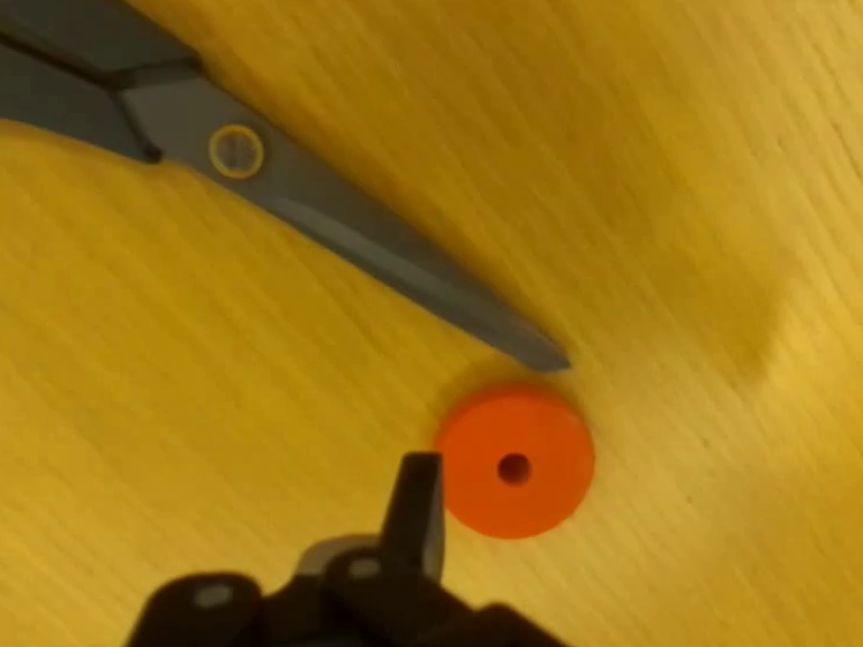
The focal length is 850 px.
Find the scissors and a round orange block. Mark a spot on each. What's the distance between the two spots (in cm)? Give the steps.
Scissors: at (20, 46), depth ≈ 15.7 cm
Round orange block: at (512, 444), depth ≈ 19.0 cm
Difference across the image ≈ 11.9 cm
Depth difference = 19.0 − 15.7 = 3.3 cm
Distance = √(difference across the image² + depth difference²) = √(11.9² + 3.3²) = 12.3 cm
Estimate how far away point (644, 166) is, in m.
0.177
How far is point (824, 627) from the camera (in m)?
0.223
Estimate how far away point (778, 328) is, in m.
0.191
